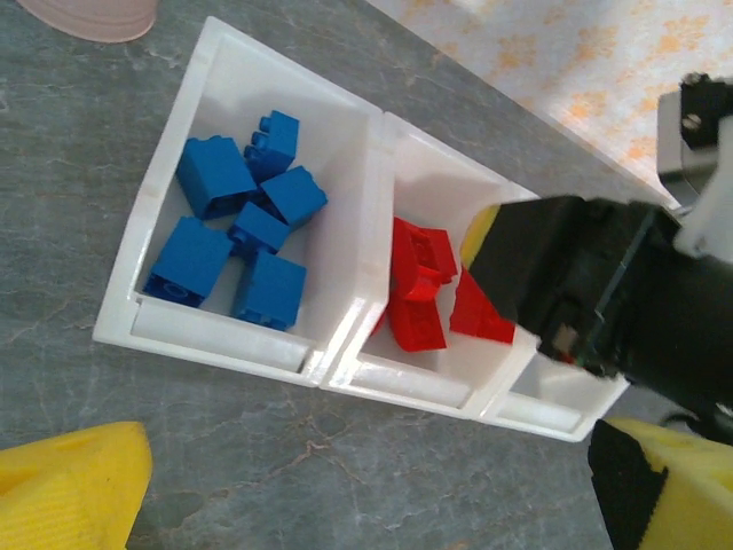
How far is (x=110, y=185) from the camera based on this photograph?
26.7cm

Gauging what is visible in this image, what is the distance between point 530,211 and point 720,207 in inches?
2.58

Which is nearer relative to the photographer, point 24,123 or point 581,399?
point 24,123

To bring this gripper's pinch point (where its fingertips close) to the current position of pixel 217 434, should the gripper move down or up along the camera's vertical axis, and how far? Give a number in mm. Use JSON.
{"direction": "down", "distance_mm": 54}

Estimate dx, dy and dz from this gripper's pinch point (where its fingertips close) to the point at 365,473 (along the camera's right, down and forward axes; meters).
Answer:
(0.002, 0.092, 0.195)

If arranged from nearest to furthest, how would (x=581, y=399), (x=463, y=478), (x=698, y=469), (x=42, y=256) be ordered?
1. (x=698, y=469)
2. (x=42, y=256)
3. (x=463, y=478)
4. (x=581, y=399)

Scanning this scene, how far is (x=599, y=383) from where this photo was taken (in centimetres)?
35.8

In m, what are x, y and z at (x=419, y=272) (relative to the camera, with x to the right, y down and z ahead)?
(0.040, -0.003, 0.306)

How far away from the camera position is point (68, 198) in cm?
25.2

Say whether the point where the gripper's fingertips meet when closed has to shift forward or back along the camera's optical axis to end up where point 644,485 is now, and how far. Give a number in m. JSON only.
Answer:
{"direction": "back", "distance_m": 0.018}

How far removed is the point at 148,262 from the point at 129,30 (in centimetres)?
17.1

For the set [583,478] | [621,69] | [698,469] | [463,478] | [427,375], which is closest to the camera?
[698,469]

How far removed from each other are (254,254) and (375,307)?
84 mm

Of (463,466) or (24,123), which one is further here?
(463,466)

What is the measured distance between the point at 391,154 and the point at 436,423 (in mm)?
196

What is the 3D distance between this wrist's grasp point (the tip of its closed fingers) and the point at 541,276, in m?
0.124

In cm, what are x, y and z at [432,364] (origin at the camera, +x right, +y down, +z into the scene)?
(5.5, 6.8, 34.5)

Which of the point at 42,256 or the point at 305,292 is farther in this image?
the point at 305,292

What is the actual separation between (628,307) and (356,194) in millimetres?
162

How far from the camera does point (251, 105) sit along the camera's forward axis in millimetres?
293

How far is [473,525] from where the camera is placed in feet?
1.043

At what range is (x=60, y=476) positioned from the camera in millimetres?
70

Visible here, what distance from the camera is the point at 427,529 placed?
0.977 ft

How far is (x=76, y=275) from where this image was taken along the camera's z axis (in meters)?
0.240

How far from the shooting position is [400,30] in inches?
19.86

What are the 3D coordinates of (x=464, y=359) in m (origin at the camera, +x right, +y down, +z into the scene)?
(0.075, 0.060, 0.326)

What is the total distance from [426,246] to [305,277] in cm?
10.2
